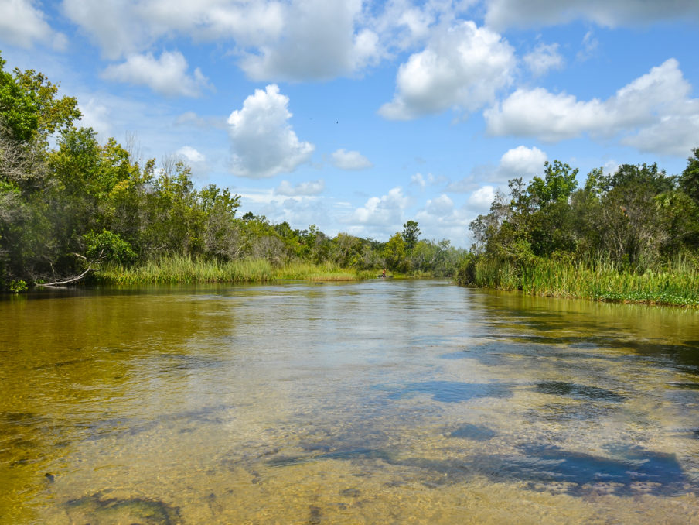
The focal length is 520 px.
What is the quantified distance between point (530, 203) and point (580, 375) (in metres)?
24.6

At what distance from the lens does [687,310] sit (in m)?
15.1

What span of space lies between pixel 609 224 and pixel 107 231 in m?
22.8

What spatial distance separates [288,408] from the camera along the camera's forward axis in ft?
14.0

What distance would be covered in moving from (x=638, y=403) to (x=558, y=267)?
59.0ft

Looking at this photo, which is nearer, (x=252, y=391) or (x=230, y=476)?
(x=230, y=476)

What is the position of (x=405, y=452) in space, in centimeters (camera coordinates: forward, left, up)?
(327, -35, -119)

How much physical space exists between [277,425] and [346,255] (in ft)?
140

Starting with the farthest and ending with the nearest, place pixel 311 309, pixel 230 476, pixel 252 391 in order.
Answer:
pixel 311 309, pixel 252 391, pixel 230 476

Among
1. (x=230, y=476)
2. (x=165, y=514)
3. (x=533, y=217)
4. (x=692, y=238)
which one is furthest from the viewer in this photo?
(x=533, y=217)

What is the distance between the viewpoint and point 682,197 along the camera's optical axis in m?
21.9

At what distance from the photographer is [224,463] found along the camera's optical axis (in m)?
3.06

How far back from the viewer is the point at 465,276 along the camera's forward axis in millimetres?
35411

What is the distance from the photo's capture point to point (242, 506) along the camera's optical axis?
2.53 m

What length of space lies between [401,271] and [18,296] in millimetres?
42546

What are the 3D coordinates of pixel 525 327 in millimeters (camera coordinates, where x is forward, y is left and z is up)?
(10312, -3469, -1291)

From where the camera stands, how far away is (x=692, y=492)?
109 inches

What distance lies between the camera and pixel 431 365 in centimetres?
625

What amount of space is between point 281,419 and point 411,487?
146cm

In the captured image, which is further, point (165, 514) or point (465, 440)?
point (465, 440)

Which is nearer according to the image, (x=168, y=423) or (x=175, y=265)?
(x=168, y=423)

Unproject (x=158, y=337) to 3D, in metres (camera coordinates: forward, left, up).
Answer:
(8.18, 3.04, -1.20)

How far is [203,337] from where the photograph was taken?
27.2 feet
